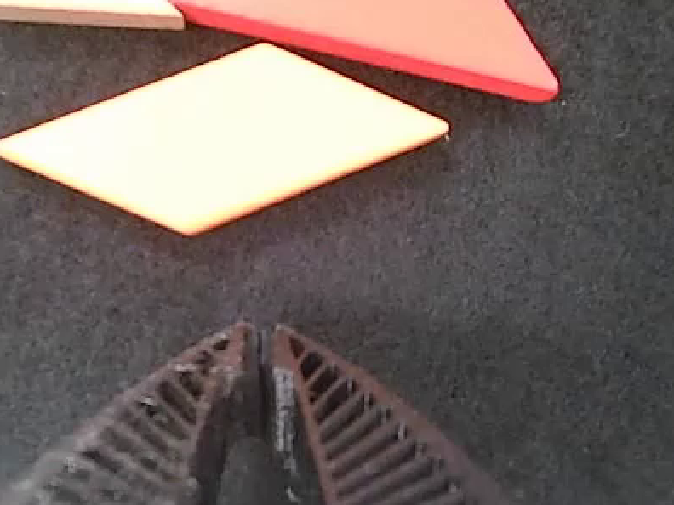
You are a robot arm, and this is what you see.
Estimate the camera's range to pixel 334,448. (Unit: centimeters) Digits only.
9.7
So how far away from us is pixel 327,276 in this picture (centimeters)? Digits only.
13.6
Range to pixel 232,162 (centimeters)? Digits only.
12.8
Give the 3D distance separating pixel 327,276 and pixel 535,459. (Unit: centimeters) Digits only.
4.9
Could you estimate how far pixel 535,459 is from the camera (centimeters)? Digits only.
13.8
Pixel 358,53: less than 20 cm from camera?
Yes
